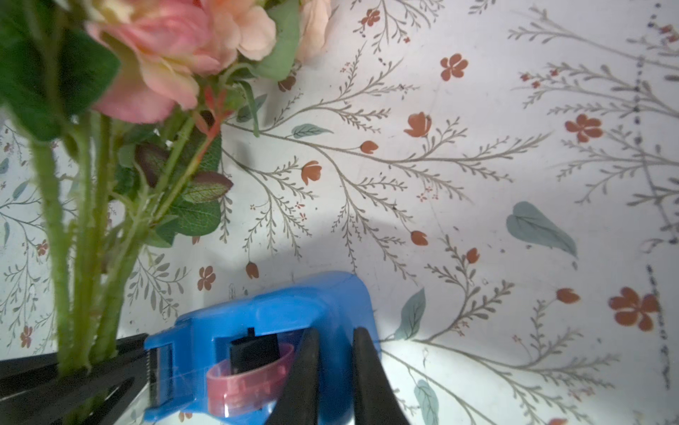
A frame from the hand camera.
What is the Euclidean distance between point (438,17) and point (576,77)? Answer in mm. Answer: 86mm.
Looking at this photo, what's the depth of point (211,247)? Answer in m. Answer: 0.177m.
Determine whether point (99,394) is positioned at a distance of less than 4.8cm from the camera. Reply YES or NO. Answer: NO.
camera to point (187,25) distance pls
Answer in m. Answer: 0.095m.
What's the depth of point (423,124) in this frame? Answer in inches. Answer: 5.8in.
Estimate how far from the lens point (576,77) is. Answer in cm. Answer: 12.6cm.
